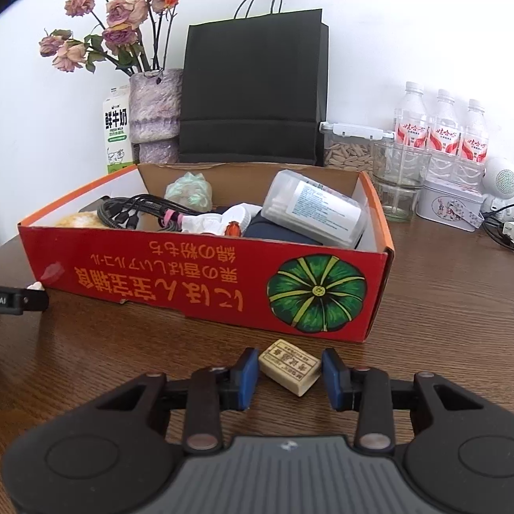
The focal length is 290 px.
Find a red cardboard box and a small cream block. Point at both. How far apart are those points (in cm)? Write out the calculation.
Red cardboard box: at (210, 277), depth ≈ 18.2 cm
Small cream block: at (290, 367), depth ≈ 15.1 cm
Offset in the image plane ≈ 7.0 cm
Depth offset = 18.2 - 15.1 = 3.1 cm
Total distance = √(offset in the image plane² + depth offset²) = √(7.0² + 3.1²) = 7.7 cm
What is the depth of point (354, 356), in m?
0.188
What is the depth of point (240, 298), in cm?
18.8
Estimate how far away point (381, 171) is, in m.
0.402
